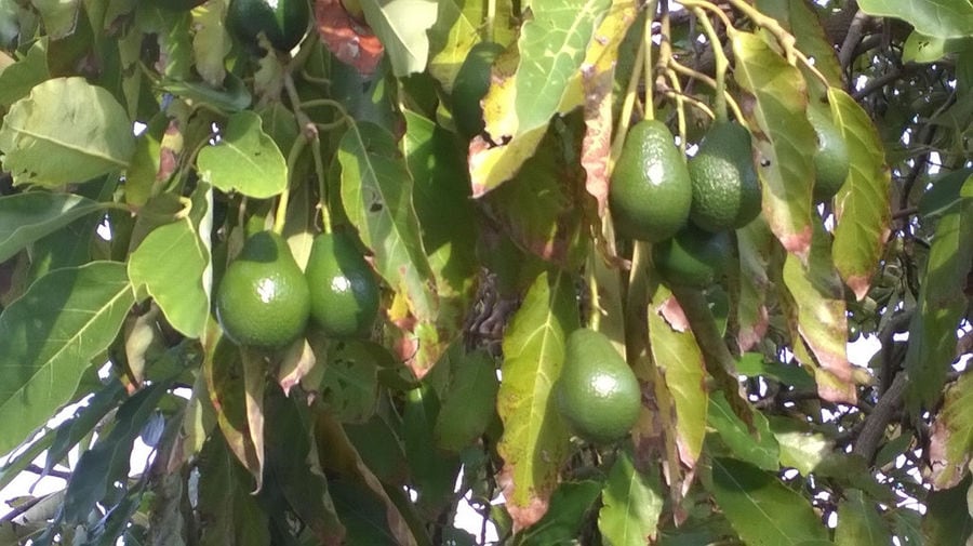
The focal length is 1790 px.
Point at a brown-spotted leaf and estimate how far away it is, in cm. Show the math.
Location: (777, 138)
Edge pixels: (756, 35), (801, 257)
Span in the image = sqrt((801 - 756)^2 + (257 - 35)^2) = 227 px
True span ≈ 18.2 cm
Distance from the camera = focal length * true span / span in the image = 1790 * 18.2 / 227 = 143.5 cm
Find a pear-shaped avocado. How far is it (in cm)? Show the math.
Location: (650, 185)
Edge pixels: (649, 240), (651, 120)
Span in the image = sqrt((651 - 649)^2 + (240 - 120)^2) = 120 px
True span ≈ 9.3 cm
Distance from the camera = focal length * true span / span in the image = 1790 * 9.3 / 120 = 138.7 cm
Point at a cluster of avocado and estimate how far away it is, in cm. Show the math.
Location: (704, 192)
Edge pixels: (615, 221), (847, 147)
Span in the image = sqrt((847 - 615)^2 + (221 - 147)^2) = 244 px
True span ≈ 19.2 cm
Distance from the camera = focal length * true span / span in the image = 1790 * 19.2 / 244 = 140.9 cm
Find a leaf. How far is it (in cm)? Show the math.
Location: (534, 397)
Edge pixels: (521, 527), (545, 271)
Span in the image = sqrt((545 - 521)^2 + (527 - 271)^2) = 257 px
True span ≈ 21.6 cm
Distance from the camera = focal length * true span / span in the image = 1790 * 21.6 / 257 = 150.4 cm
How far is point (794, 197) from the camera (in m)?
1.427
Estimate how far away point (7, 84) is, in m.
1.615
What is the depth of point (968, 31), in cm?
163.1
